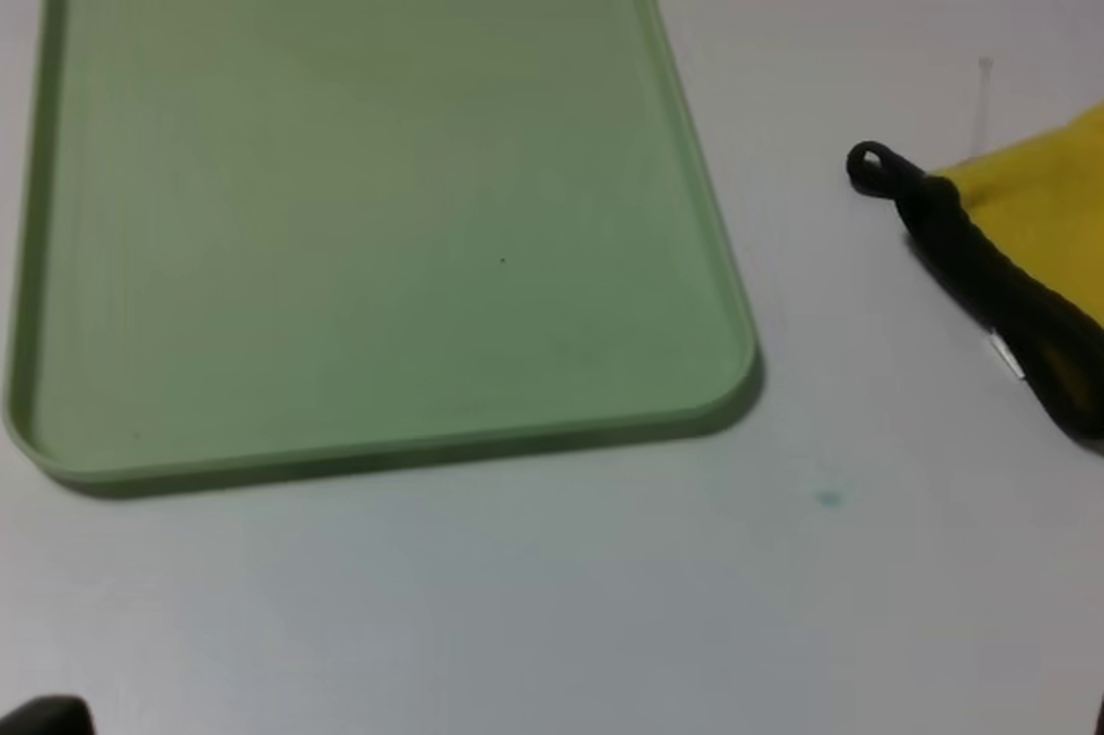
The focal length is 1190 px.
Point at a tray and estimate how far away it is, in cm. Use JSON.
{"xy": [340, 234], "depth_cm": 46.8}
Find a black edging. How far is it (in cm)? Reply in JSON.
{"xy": [1034, 318], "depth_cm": 43.2}
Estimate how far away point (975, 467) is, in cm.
43.1
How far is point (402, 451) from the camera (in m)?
0.419
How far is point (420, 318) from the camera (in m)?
0.449
